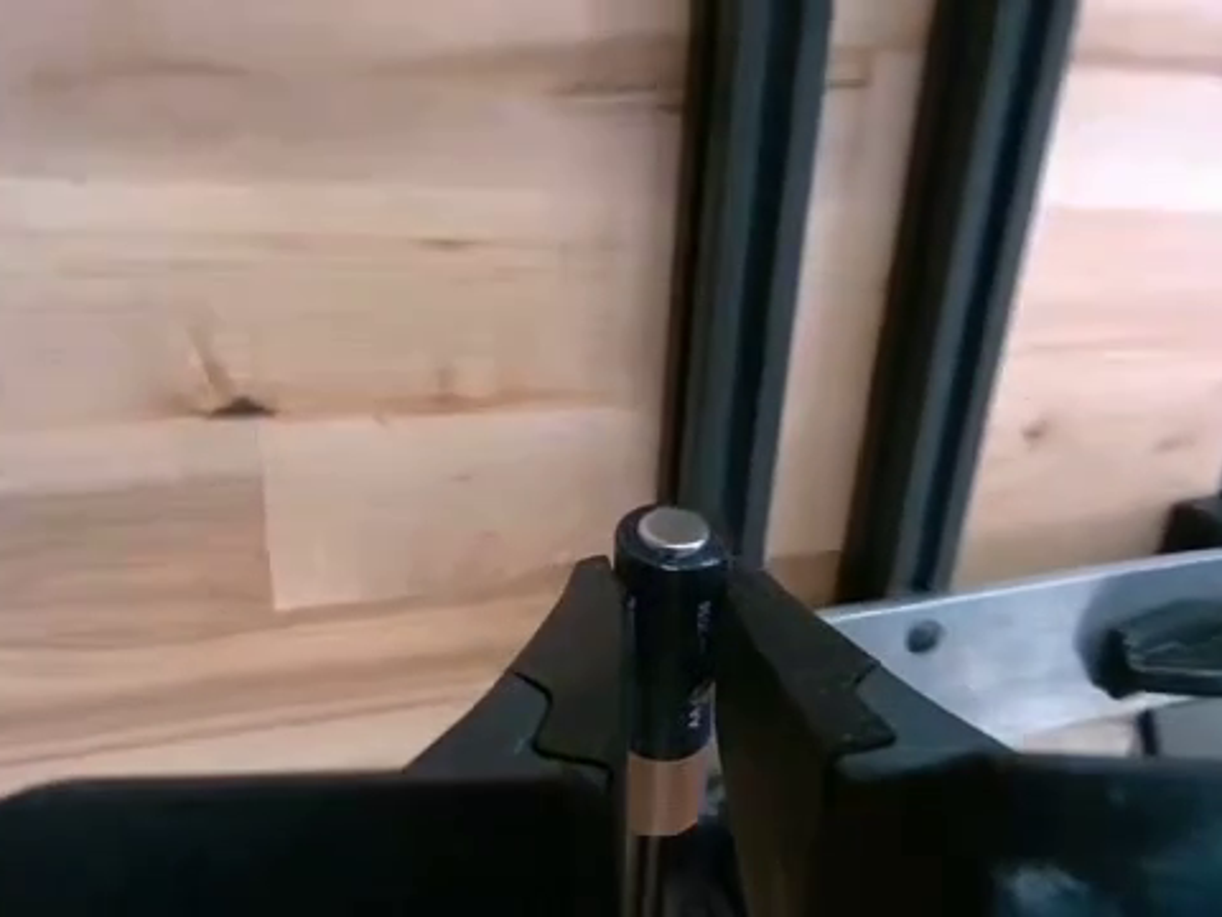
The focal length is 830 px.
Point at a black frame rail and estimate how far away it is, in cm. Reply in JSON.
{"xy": [759, 39], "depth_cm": 15.3}
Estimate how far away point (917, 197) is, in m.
0.19
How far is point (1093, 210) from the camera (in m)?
0.20
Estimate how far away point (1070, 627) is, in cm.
22.9
